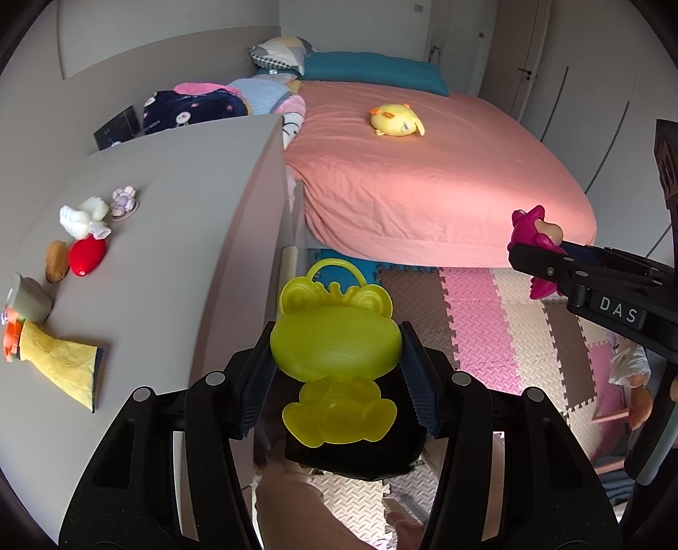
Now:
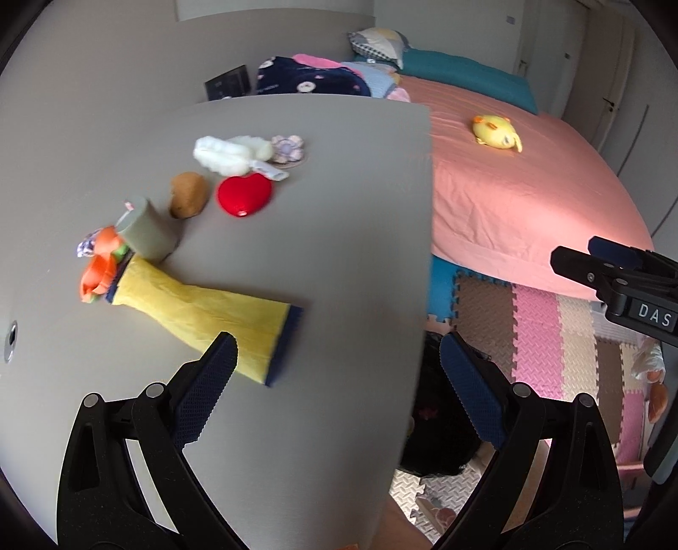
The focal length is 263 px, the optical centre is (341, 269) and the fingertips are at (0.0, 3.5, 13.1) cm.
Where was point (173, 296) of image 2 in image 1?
[41, 349]
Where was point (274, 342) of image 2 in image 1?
[91, 378]
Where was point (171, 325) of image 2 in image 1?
[43, 371]
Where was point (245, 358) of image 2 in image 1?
[78, 391]
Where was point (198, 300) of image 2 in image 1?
[53, 350]
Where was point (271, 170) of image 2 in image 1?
[98, 230]
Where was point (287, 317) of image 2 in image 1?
[95, 358]
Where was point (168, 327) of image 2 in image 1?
[44, 373]
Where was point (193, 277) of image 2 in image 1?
[60, 332]
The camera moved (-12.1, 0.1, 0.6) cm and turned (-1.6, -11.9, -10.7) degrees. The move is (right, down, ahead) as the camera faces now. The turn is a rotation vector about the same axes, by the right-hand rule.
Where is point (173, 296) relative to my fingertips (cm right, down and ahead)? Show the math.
Match in image 1: (41, 349)
Lens distortion: too large to triangulate
Estimated depth ≈ 13.2 cm
Right of the camera ≈ -10.0 cm
Down from the camera ≈ 1.6 cm
Offset = (right, down, depth) − fingertips = (-10.0, 1.6, 13.2) − (0.0, 3.5, 13.1) = (-10.0, -1.9, 0.1) cm
Would closing now pinch that exact spot? no
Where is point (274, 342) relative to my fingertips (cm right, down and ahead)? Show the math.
Match in image 1: (91, 378)
Lens distortion: too large to triangulate
Estimated depth ≈ 13.5 cm
Right of the camera ≈ -3.6 cm
Down from the camera ≈ 4.0 cm
Offset = (right, down, depth) − fingertips = (-3.6, 4.0, 13.5) − (0.0, 3.5, 13.1) = (-3.6, 0.5, 0.4) cm
Would closing now pinch that exact spot? maybe
